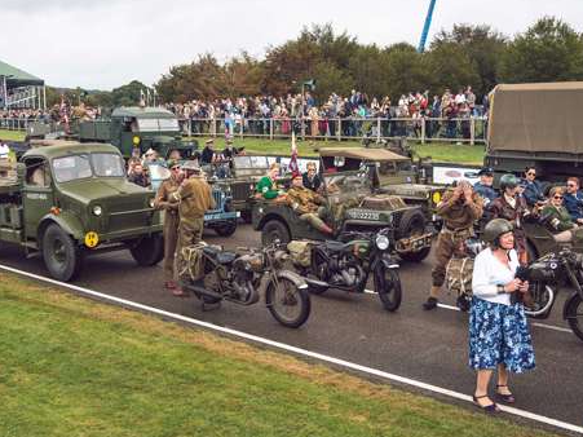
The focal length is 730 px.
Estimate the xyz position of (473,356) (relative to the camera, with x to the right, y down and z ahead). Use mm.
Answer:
(1745, 1319, 7067)

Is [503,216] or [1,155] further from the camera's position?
[1,155]

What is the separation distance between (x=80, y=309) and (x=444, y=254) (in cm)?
538

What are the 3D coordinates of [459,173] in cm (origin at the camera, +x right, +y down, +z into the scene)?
(506, -134, 2224)

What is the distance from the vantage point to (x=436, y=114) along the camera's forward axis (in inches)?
1217

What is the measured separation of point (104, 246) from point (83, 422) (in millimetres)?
6513

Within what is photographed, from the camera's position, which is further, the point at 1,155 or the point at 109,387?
the point at 1,155

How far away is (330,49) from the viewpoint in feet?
236

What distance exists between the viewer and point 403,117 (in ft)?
103

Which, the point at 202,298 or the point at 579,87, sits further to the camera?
the point at 579,87

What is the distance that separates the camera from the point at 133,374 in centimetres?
790

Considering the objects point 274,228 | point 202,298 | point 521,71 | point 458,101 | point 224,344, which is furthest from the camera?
point 521,71

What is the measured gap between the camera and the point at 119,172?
13777 mm

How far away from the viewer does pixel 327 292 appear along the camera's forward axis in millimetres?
11972

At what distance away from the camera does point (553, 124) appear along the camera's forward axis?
1934 centimetres

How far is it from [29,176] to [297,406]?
8314mm

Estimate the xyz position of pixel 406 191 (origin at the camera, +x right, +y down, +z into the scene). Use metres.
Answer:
(2.45, -0.56, 15.69)

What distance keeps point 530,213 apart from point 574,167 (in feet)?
26.1

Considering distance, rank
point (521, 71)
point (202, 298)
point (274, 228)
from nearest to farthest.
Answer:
1. point (202, 298)
2. point (274, 228)
3. point (521, 71)

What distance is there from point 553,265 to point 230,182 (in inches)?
419

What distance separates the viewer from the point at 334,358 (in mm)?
8706

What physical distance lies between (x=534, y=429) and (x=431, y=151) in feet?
74.8

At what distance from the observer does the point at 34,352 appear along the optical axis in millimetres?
8553
